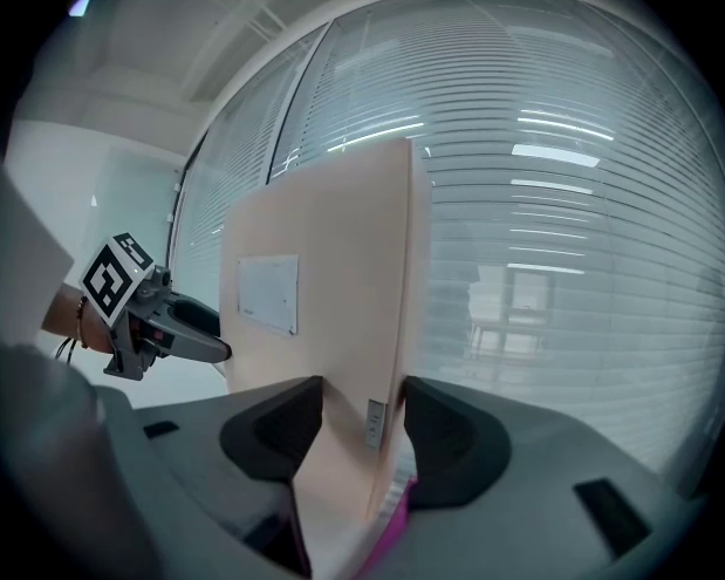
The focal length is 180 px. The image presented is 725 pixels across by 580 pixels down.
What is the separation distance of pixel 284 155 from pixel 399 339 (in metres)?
0.435

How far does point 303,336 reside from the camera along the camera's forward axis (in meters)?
0.106

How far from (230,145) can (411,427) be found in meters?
0.970

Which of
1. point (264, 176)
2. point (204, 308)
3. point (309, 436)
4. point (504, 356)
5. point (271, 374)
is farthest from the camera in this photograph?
point (264, 176)

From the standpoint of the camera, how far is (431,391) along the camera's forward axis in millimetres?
72

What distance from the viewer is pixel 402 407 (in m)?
0.092

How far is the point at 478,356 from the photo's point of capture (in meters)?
0.164

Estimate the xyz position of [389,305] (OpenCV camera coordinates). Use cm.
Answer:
(1.3, 0.7, 8.4)

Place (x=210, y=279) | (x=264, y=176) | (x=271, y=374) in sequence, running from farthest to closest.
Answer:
1. (x=210, y=279)
2. (x=264, y=176)
3. (x=271, y=374)

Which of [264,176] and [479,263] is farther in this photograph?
[264,176]

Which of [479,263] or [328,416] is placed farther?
[479,263]

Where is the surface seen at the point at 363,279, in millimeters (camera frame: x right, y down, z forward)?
(1, -5, 90)

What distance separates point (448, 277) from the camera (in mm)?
182

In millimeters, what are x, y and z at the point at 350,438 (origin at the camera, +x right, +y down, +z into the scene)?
(-7, 97, 95)

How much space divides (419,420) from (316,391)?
0.058m

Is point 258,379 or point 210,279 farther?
point 210,279

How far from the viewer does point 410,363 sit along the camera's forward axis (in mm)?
98

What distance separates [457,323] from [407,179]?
0.156 meters

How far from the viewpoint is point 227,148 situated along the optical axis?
20.00 inches

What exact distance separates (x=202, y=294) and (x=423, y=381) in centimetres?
75.2

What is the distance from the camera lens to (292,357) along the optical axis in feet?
0.363

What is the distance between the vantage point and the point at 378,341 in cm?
8.7

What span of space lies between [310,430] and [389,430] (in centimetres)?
4.5
